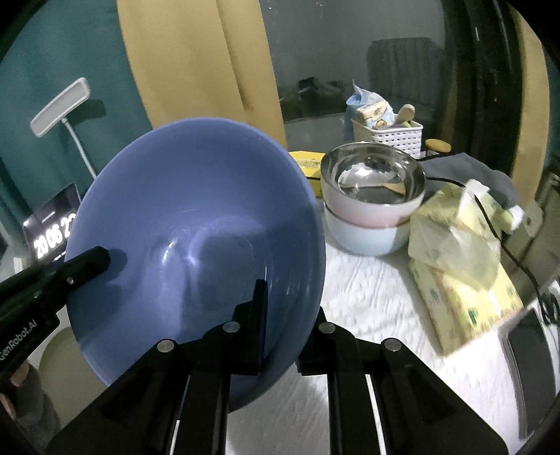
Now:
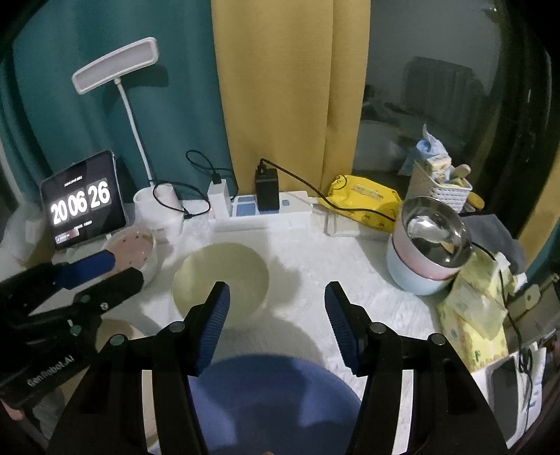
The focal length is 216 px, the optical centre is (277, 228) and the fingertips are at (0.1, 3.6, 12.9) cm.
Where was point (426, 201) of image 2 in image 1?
[352, 147]
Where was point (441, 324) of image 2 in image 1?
[417, 286]
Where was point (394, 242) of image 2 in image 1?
[325, 201]
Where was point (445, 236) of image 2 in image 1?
[390, 178]
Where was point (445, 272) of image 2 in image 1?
[393, 213]
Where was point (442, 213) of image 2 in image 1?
[375, 153]
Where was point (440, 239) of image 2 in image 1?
[383, 182]
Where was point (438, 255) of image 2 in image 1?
[381, 198]
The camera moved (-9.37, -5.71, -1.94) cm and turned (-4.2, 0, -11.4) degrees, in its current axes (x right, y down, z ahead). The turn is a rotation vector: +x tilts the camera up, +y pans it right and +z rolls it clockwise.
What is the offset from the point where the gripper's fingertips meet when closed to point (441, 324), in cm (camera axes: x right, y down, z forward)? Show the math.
In image 1: (417, 286)
Lens distortion: too large to triangulate
Depth: about 21.8 cm
Right of the camera: about 23.4 cm
Down from the camera: about 13.7 cm
Offset = (right, down, depth) - fingertips = (23.4, 13.7, 21.8) - (0.1, 3.6, 12.9) = (23.3, 10.1, 8.9) cm
Between the fingers? no
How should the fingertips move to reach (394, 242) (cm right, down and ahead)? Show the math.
In image 1: (325, 201)
Lens distortion: too large to triangulate
Depth: about 25.4 cm
Right of the camera: about 15.4 cm
Down from the camera: about 1.9 cm
Offset = (right, down, depth) - fingertips = (15.4, 1.9, 25.4) - (0.1, 3.6, 12.9) = (15.3, -1.7, 12.5) cm
Between the fingers? no
